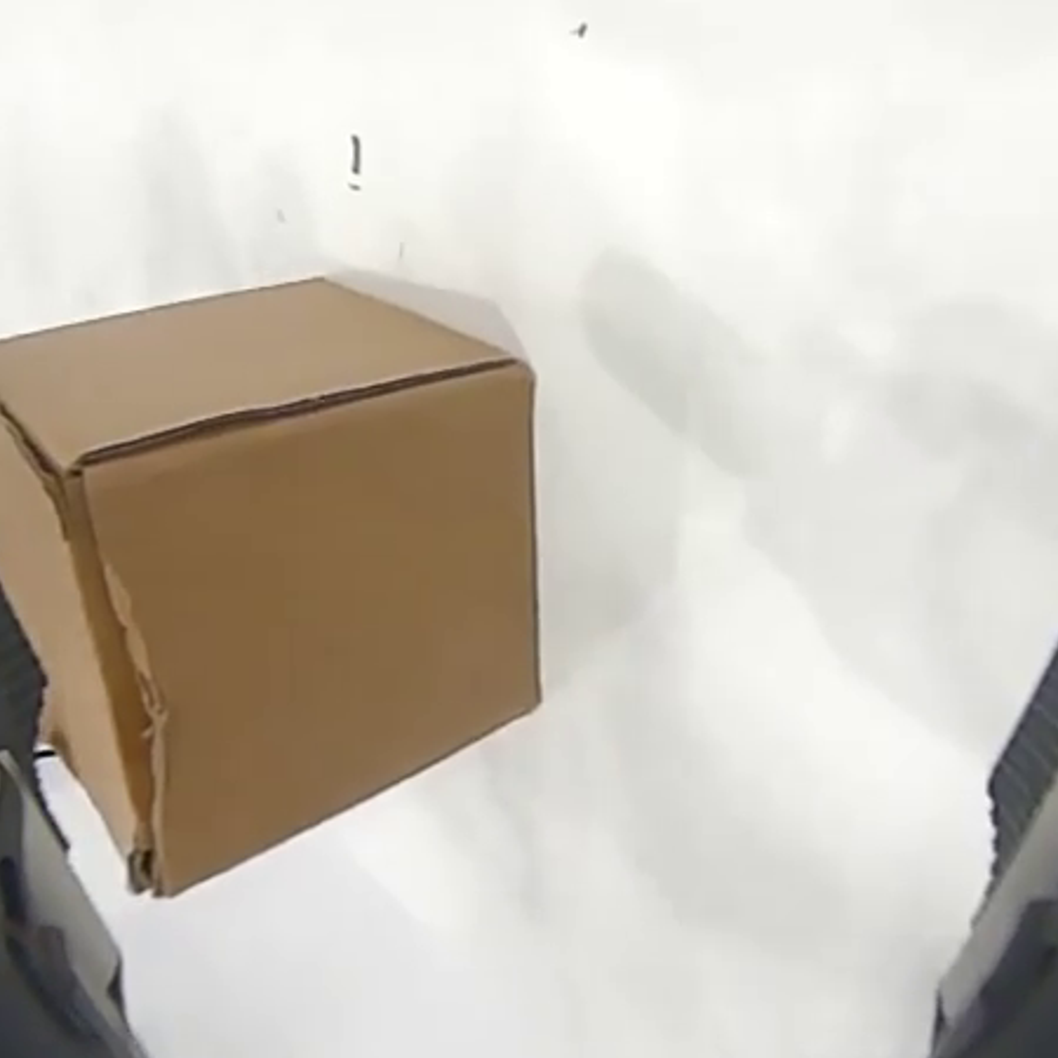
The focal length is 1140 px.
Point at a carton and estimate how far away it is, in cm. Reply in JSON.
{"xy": [283, 581], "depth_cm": 18.5}
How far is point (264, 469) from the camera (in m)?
0.178
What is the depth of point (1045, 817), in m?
0.081
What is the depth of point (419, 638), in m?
0.206
